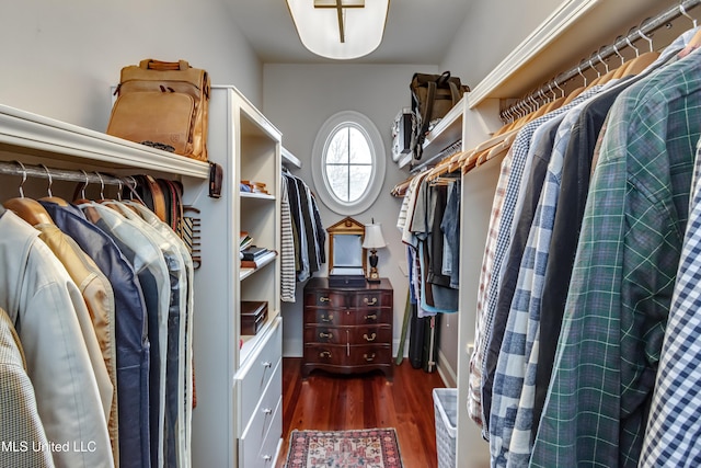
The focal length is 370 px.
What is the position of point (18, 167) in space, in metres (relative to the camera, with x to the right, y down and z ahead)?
(-0.56, -0.11, 0.63)

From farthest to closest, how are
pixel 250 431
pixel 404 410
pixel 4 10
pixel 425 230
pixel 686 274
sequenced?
pixel 404 410
pixel 425 230
pixel 250 431
pixel 4 10
pixel 686 274

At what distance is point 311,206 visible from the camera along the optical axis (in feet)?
9.04

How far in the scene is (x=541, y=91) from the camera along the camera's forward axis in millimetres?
1076

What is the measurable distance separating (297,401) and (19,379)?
2.41 m

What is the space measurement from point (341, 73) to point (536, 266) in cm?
315

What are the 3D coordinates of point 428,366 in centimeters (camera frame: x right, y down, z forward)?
(64, 109, 307)

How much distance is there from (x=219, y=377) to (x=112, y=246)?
79 cm

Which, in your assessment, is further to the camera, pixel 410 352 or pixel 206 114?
pixel 410 352

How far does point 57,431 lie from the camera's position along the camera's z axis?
1.67 ft

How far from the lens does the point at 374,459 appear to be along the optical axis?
2.01 metres

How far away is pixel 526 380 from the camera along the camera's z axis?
1.80ft

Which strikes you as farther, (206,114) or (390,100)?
(390,100)

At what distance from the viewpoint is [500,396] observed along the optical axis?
602 mm

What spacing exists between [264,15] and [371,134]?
1271 millimetres

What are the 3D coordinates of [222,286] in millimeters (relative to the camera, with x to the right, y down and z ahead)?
(-444, 183, 1303)

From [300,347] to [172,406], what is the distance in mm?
2667

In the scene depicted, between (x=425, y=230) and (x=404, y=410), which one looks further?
(x=404, y=410)

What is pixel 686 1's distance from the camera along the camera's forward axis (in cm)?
60

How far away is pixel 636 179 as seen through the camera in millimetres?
443

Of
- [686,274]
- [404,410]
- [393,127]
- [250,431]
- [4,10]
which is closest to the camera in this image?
[686,274]

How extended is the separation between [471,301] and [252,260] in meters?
0.93

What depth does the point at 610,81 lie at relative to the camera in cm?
65
